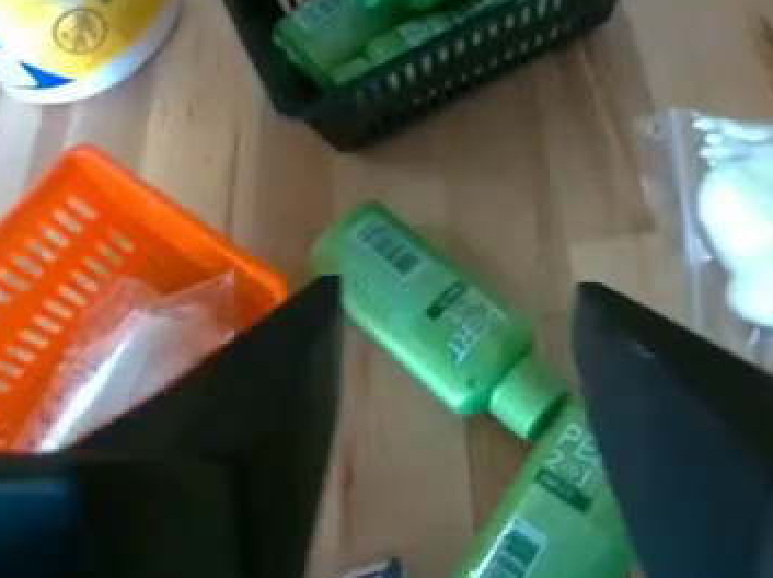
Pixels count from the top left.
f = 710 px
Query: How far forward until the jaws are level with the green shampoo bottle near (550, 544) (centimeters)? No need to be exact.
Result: Approx. 5 cm.
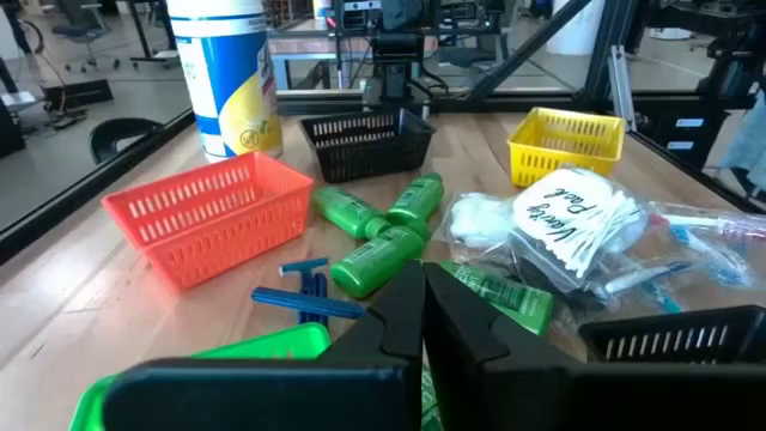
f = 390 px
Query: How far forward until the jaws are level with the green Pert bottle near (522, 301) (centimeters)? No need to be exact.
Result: Approx. 13 cm.
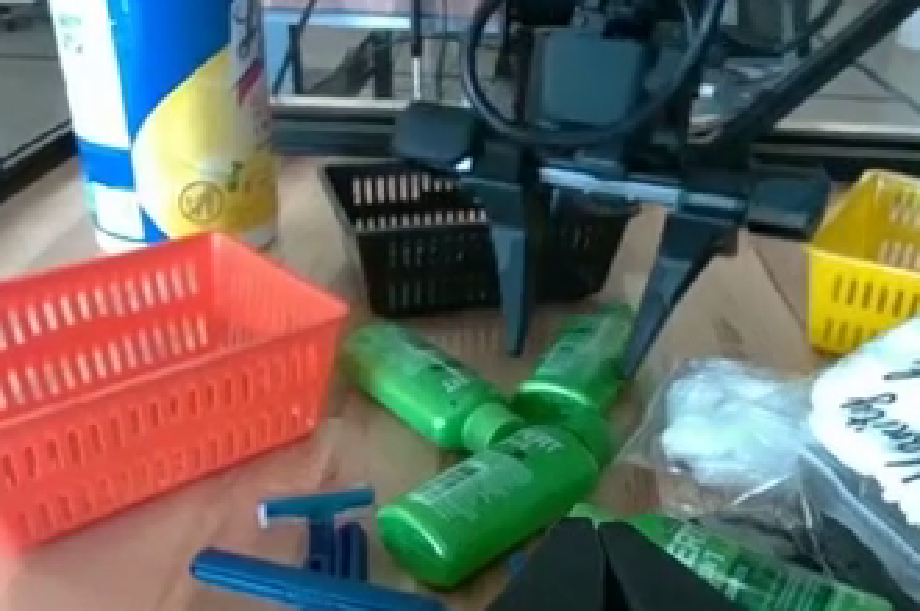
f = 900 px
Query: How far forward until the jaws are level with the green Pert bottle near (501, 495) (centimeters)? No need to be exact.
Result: Approx. 19 cm.
